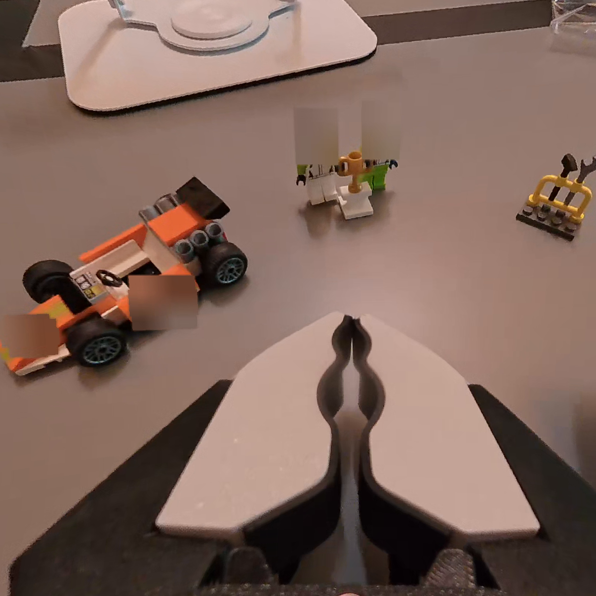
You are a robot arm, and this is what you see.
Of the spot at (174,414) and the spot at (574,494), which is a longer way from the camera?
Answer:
spot at (174,414)
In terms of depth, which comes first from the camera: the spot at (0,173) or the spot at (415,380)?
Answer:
spot at (415,380)
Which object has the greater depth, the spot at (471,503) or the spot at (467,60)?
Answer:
spot at (467,60)
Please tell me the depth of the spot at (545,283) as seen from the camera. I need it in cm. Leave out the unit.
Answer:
18.6
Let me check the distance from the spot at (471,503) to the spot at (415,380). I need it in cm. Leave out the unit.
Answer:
3.5
